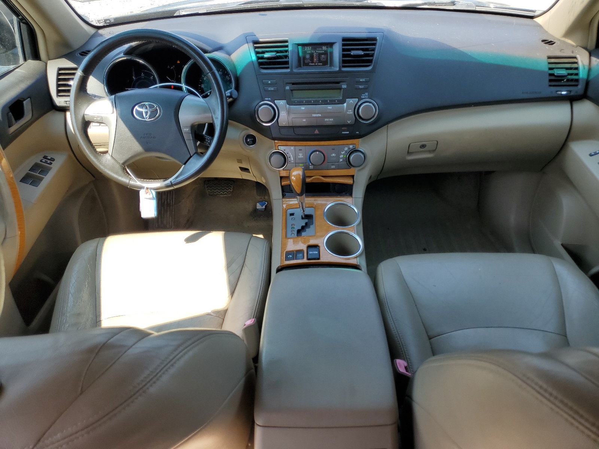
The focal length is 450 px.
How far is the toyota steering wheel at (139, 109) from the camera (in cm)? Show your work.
Edge pixels: (147, 28), (147, 189)
Real span ≈ 39.8 cm
Apparent span = 189 − 28 = 161 px
Distance from the camera = focal length × real span / apparent span = 450 × 39.8 / 161 = 111.2 cm
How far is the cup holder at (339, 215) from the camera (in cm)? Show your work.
Edge pixels: (323, 214), (359, 214)
Real span ≈ 9.3 cm
Apparent span = 359 − 323 = 36 px
Distance from the camera = focal length × real span / apparent span = 450 × 9.3 / 36 = 116.2 cm
